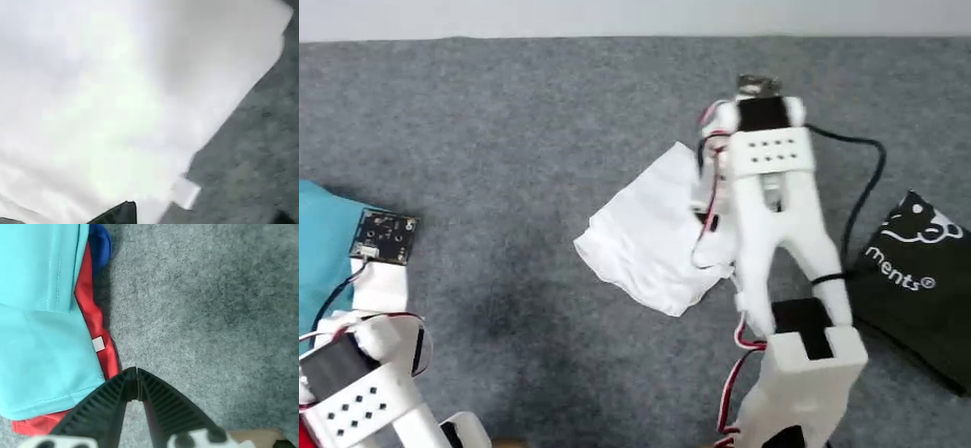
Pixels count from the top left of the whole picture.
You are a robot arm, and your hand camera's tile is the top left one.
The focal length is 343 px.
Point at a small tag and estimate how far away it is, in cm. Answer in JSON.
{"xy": [184, 193], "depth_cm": 21.3}
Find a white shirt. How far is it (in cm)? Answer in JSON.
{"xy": [84, 89], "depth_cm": 18.6}
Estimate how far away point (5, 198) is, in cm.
21.6
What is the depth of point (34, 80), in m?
0.184
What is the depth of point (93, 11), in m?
0.170
